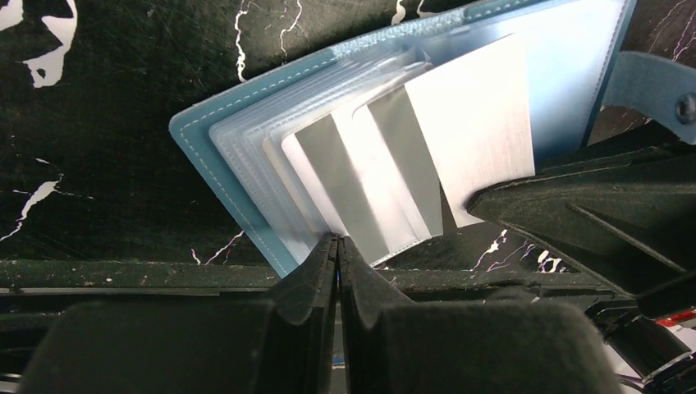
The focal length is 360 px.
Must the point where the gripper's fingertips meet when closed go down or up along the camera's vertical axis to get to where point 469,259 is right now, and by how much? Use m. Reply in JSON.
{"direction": "down", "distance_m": 0.022}

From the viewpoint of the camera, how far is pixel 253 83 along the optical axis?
0.376ft

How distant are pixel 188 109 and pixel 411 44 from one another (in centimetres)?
7.7

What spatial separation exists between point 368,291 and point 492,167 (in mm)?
81

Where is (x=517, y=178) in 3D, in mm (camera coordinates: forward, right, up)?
(143, 71, 9)

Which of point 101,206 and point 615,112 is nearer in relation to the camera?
point 101,206

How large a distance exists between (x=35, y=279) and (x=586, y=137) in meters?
0.248

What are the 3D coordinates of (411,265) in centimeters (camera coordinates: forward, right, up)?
(21.8, 4.3, -4.0)

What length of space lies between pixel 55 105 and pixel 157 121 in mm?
27

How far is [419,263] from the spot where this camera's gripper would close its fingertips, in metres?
0.089

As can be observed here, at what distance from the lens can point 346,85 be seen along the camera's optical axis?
11.2 cm

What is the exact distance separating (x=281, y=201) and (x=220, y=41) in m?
0.056

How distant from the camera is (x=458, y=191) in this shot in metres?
0.146

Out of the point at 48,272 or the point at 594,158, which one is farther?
the point at 48,272

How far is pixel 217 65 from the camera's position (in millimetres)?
111

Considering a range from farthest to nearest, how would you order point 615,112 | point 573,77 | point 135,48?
point 615,112 → point 573,77 → point 135,48

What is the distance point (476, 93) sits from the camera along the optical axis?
0.113 meters

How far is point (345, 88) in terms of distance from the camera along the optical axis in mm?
112

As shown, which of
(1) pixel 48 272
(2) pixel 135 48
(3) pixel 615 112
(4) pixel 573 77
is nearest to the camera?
(2) pixel 135 48

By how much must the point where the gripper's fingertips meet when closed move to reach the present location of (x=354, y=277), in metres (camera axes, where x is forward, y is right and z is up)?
(-0.052, 0.006, -0.003)

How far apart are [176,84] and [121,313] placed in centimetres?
9.6

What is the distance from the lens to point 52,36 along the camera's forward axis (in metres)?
0.093

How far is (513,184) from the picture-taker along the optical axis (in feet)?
0.463

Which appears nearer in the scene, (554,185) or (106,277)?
(554,185)

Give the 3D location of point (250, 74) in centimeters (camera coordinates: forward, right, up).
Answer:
(11.6, -3.0, 4.1)

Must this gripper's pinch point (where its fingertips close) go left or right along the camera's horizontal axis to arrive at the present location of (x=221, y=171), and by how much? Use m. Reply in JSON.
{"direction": "left", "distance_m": 0.040}

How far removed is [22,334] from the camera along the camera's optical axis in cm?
15.4
